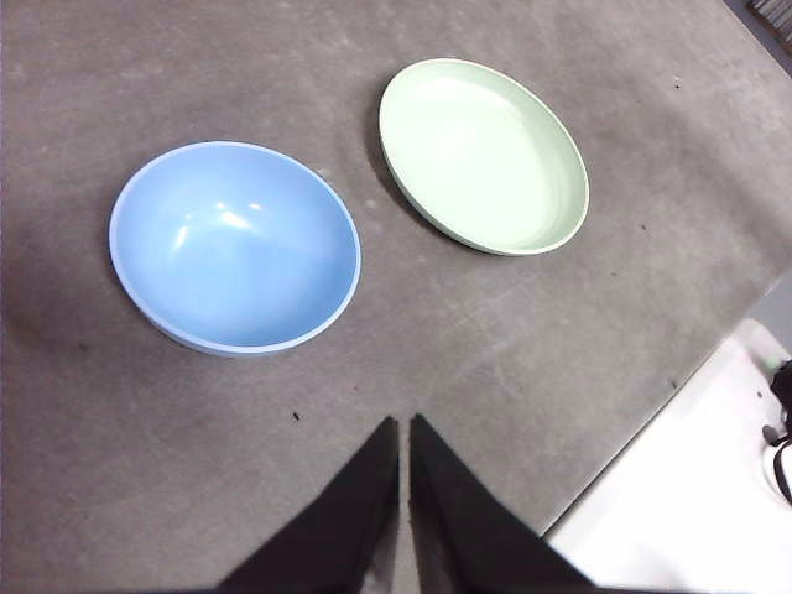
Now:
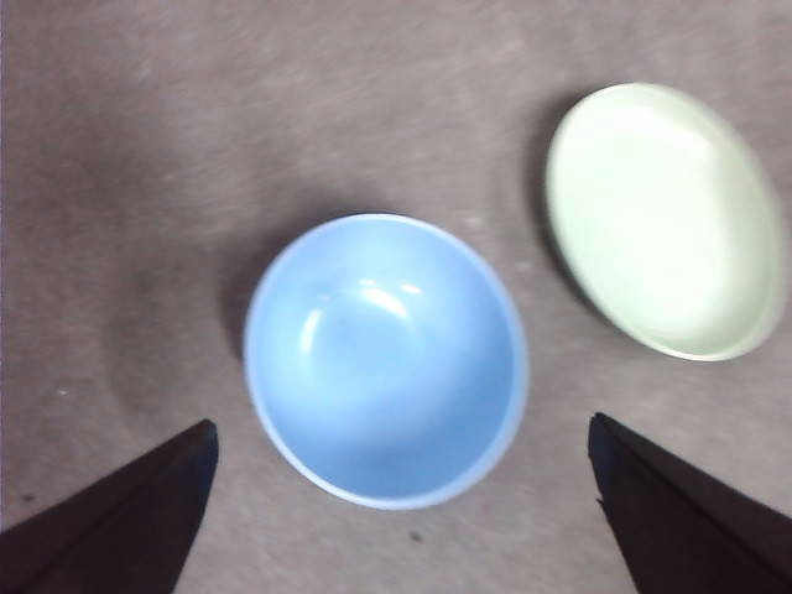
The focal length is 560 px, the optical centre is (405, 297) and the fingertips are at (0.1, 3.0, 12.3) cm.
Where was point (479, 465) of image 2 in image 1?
[319, 329]
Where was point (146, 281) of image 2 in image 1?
[28, 229]
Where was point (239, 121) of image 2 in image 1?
[104, 105]
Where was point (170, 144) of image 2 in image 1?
[42, 125]
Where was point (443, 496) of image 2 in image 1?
[288, 345]
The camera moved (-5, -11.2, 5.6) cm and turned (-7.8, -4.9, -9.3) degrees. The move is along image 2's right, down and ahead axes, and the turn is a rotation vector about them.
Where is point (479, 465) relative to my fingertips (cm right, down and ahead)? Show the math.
Match in image 1: (319, 329)
Lens distortion: small
With the camera's turn undone = (319, 329) rotated by (7.8, 4.9, 9.3) degrees = (369, 243)
Disparity in y = 243 - 465 = -222 px
Pixels from centre = 243 - 297 = -54 px
Depth = (focal length · move down - pixels from centre · move ahead) / disparity = (560 · (-11.2) - (-54) · 5.6) / (-222) = (-6272 - (-302.4)) / (-222) = -5969.6 / (-222) = 26.9 cm
Right of the camera = (x - centre x) · depth / focal length = (479 - 405) · 26.9 / 560 = 3.6 cm
Down from the camera = (y - centre y) · depth / focal length = (465 - 297) · 26.9 / 560 = 8.1 cm
Offset = (right, down, depth) - fingertips = (3.6, 8.1, 26.9) - (0.1, 3.0, 12.3) = (3.5, 5.1, 14.6) cm
Between the fingers? no
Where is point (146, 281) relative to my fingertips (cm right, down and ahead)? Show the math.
Match in image 1: (28, 229)
Lens distortion: small
With the camera's turn undone = (28, 229) rotated by (7.8, 4.9, 9.3) degrees = (104, 100)
Disparity in y = 100 - 281 = -181 px
Pixels from centre = 100 - 297 = -197 px
Depth = (focal length · move down - pixels from centre · move ahead) / disparity = (560 · (-11.2) - (-197) · 5.6) / (-181) = (-6272 - (-1103.2)) / (-181) = -5168.8 / (-181) = 28.6 cm
Right of the camera = (x - centre x) · depth / focal length = (146 - 405) · 28.6 / 560 = -13.2 cm
Down from the camera = (y - centre y) · depth / focal length = (281 - 297) · 28.6 / 560 = -0.8 cm
Offset = (right, down, depth) - fingertips = (-13.2, -0.8, 28.6) - (0.1, 3.0, 12.3) = (-13.3, -3.8, 16.3) cm
Between the fingers? no
